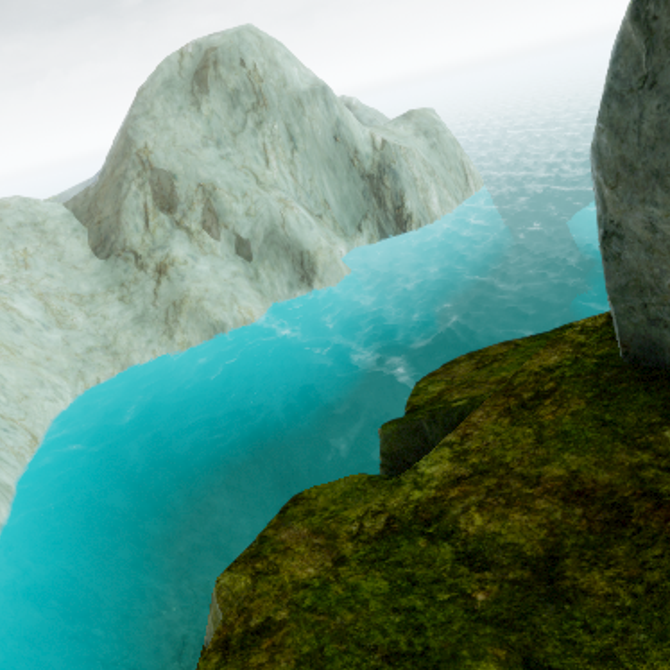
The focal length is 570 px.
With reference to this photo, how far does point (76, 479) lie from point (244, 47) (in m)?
25.5

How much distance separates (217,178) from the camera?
96.0ft

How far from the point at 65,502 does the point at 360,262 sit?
21637mm

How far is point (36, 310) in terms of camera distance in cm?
2398

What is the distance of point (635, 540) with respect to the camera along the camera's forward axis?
138 inches

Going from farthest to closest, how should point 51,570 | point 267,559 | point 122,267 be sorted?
1. point 122,267
2. point 51,570
3. point 267,559

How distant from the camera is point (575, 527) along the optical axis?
373 cm

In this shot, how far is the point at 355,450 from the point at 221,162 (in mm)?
16576

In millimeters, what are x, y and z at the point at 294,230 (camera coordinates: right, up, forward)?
(-2274, 5487, 29619)

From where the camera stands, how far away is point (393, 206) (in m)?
35.4

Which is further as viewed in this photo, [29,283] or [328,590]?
[29,283]

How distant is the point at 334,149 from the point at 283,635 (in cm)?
3349

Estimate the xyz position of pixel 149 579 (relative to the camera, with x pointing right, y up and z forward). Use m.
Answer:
(-6.03, -7.82, 17.85)

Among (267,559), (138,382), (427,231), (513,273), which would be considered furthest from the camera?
(513,273)

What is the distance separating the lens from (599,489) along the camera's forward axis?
3.91 metres

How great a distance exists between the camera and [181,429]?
23416 mm

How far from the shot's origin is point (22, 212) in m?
28.1

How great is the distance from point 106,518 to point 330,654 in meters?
18.0

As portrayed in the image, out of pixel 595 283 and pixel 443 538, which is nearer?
pixel 443 538

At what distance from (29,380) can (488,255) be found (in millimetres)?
29977

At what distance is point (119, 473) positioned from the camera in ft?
69.1

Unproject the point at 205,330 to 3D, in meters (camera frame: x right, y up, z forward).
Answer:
(-5.98, 0.24, 25.25)
